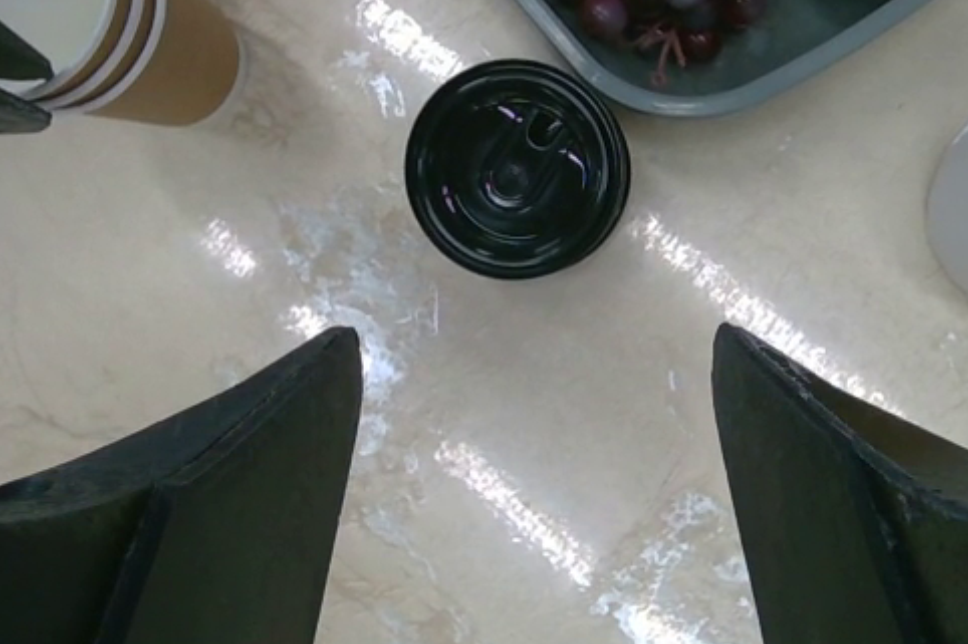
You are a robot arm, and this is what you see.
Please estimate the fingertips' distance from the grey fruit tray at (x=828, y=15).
I estimate 27.2cm.
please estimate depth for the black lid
33.9cm.
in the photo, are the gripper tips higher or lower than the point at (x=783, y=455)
In the photo, the gripper tips appear higher than the point at (x=783, y=455).
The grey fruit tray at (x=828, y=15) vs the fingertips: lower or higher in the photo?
The grey fruit tray at (x=828, y=15) is higher in the photo.
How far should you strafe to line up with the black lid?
0.9cm left to line up with the black lid.
